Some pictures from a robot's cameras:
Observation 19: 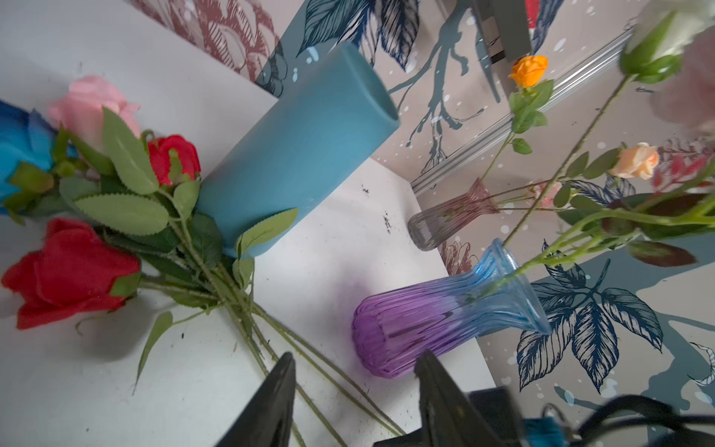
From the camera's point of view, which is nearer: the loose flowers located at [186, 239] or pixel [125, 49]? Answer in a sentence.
The loose flowers located at [186, 239] are nearer.
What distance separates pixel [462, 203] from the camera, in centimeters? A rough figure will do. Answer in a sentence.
It's 63 cm away.
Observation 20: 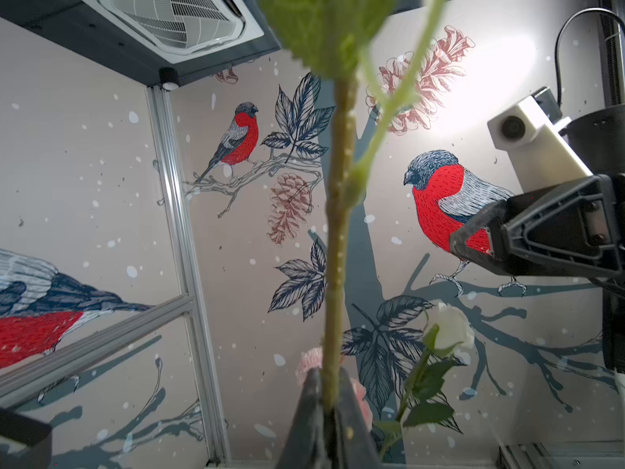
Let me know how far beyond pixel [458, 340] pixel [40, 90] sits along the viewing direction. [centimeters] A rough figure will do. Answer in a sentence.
Pixel [40, 90] is farther by 19 cm.
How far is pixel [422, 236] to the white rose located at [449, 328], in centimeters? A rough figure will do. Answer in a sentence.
My estimate is 30 cm.
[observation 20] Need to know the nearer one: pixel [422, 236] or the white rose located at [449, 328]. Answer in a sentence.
That would be the white rose located at [449, 328].
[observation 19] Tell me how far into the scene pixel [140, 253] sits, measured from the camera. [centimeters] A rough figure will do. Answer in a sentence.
It's 18 cm away.
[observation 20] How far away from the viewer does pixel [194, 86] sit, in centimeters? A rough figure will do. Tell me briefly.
Maybe 69 cm.
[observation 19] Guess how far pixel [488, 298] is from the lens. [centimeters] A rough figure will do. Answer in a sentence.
I'd estimate 26 cm.
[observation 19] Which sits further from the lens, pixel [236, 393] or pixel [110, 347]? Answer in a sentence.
Pixel [236, 393] is further.
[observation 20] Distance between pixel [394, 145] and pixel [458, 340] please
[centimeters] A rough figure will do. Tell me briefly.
roughly 40 cm
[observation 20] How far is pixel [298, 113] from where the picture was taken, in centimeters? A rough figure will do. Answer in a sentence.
It's 61 cm away.
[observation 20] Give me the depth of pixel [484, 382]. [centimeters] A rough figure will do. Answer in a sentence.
That's 59 cm.
